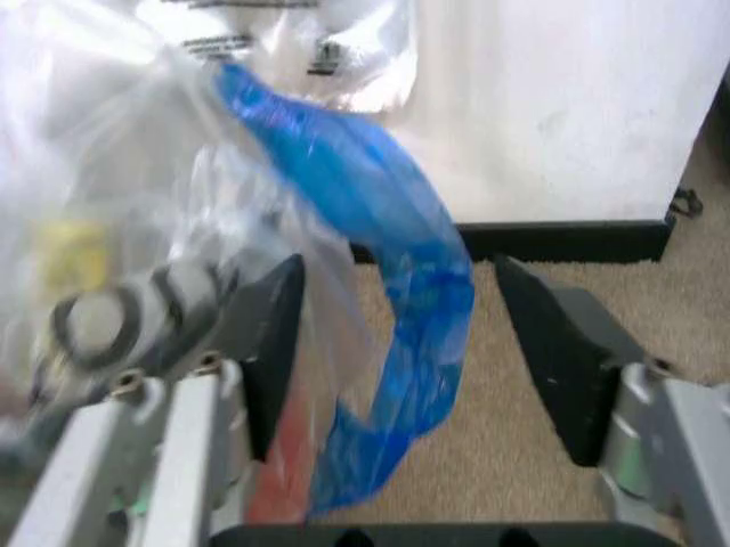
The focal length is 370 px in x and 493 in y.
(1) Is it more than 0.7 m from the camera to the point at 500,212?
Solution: No
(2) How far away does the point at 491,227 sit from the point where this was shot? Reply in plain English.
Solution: 0.505 m.
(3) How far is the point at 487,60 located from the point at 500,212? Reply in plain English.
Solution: Best guess: 0.153 m.
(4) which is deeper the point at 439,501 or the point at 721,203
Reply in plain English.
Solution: Farther: the point at 721,203
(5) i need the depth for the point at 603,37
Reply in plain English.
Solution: 0.387 m from the camera.
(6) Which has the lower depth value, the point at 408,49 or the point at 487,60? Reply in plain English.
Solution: The point at 408,49 sits closer.
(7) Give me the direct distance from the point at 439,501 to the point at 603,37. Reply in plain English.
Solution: It's about 0.394 m.
